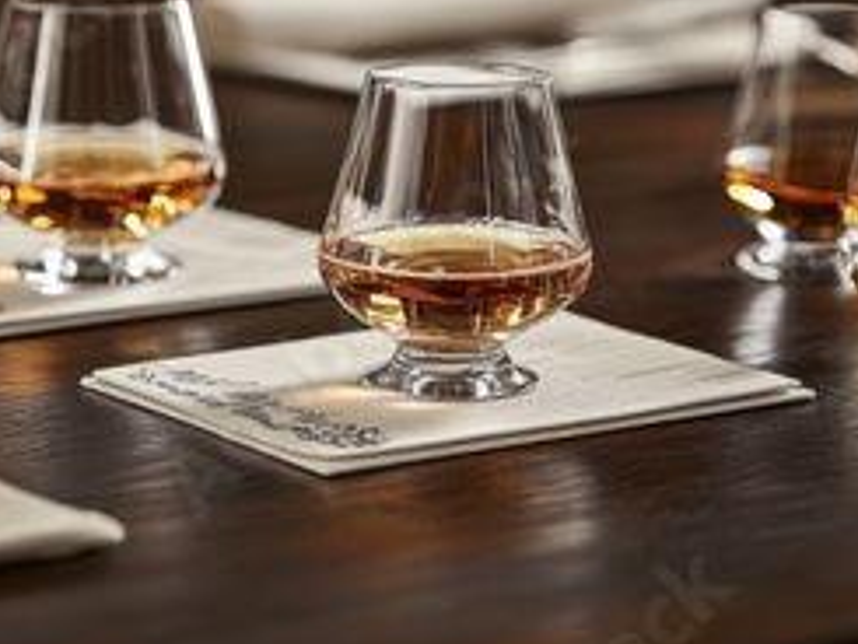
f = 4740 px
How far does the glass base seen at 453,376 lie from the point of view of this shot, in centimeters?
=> 153.2
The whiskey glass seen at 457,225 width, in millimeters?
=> 82
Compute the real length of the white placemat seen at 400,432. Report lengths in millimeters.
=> 231
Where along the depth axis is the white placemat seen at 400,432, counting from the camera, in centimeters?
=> 147.1
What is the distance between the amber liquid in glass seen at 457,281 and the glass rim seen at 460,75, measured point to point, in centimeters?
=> 7.7
